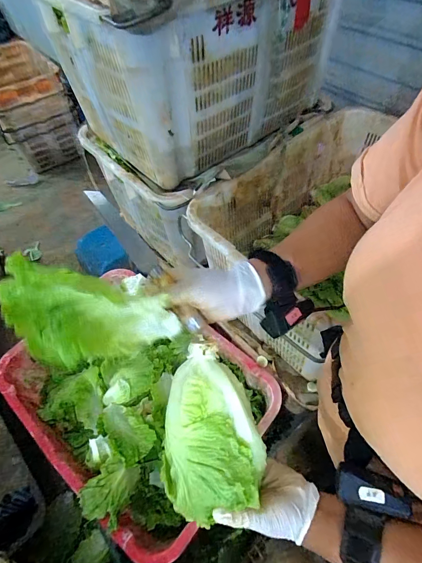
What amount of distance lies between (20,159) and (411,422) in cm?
263.2

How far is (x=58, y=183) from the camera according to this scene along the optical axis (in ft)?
6.886

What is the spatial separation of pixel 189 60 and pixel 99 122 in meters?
0.338

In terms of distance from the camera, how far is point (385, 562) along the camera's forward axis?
0.283m

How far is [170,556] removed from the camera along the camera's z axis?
0.618 meters

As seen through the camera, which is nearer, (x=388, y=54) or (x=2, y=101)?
(x=388, y=54)

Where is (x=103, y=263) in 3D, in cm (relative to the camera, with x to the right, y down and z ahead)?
(-45.8, -7.5, 137.3)

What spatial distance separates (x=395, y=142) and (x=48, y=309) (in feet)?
1.265

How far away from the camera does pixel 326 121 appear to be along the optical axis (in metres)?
0.893

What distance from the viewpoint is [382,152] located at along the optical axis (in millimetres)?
331

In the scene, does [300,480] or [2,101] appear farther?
[2,101]

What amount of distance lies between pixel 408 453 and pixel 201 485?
187 millimetres

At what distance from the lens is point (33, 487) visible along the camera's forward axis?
1.033m

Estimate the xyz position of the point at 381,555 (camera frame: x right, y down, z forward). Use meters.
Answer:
(0.164, 0.263, 0.288)

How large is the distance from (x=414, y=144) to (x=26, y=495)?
4.500 feet

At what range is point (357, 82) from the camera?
43.34 inches

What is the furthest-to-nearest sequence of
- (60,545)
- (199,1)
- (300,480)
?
(60,545)
(199,1)
(300,480)

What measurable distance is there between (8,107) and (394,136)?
2.180m

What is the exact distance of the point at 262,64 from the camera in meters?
0.683

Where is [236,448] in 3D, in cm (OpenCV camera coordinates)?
(2.6, 16.6, 30.7)

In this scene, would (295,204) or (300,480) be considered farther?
(295,204)

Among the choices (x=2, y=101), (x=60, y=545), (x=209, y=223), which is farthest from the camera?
(x=2, y=101)

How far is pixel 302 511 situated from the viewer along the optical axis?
1.067 ft
